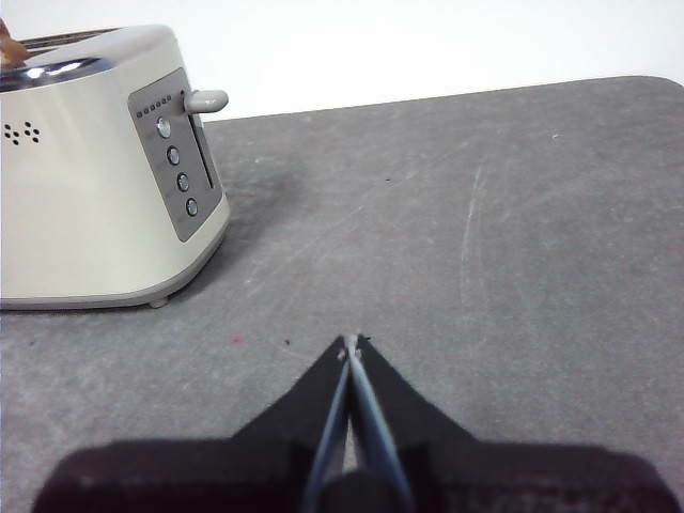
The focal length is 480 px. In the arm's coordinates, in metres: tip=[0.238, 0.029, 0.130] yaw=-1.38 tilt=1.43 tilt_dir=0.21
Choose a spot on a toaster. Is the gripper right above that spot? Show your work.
Toaster: at (114, 203)
Going straight down, the gripper lands: below the image
Gap right in the image ≈ -0.158 m
Gap up in the image ≈ 0.200 m
Image right, in the arm's axes = (cos(yaw), sin(yaw)) = (cos(-1.38), sin(-1.38)) = (0.190, -0.982)
Image up, in the arm's axes = (-sin(yaw), cos(yaw)) = (0.982, 0.190)
Move = gap right × image right + gap up × image up = -0.158 × (0.190, -0.982) + 0.200 × (0.982, 0.190) = (0.166, 0.193) m
New position = tip + move = (0.238, 0.029) + (0.166, 0.193) = (0.404, 0.222) m
Distance to move = √(0.166² + 0.193²) = 0.255 m
Lined up (within 0.02 m)? 0.255 ≥ 0.02, so no
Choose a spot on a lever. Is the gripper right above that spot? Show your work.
Lever: at (200, 102)
Going straight down, the gripper lands: below the image
Gap right in the image ≈ -0.110 m
Gap up in the image ≈ 0.270 m
Image right, in the arm's axes = (cos(yaw), sin(yaw)) = (cos(-1.38), sin(-1.38)) = (0.190, -0.982)
Image up, in the arm's axes = (-sin(yaw), cos(yaw)) = (0.982, 0.190)
Move = gap right × image right + gap up × image up = -0.110 × (0.190, -0.982) + 0.270 × (0.982, 0.190) = (0.244, 0.159) m
New position = tip + move = (0.238, 0.029) + (0.244, 0.159) = (0.482, 0.188) m
Distance to move = √(0.244² + 0.159²) = 0.291 m
Lined up (within 0.02 m)? 0.291 ≥ 0.02, so no
